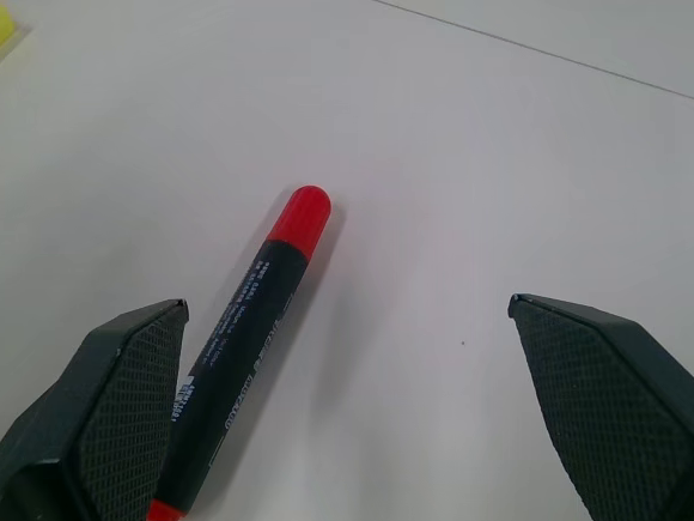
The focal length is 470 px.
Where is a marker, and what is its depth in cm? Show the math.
Pixel: (245, 346)
Endpoints: (205, 344), (256, 369)
Apparent size = sqrt((256 - 205)^2 + (369 - 344)^2) = 57 px
True size ≈ 1.8 cm
Depth = focal length * true size / apparent size = 470 * 1.8 / 57 = 14.8 cm
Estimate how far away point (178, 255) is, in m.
0.18
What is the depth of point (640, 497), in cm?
6.3
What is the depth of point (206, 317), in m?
0.17
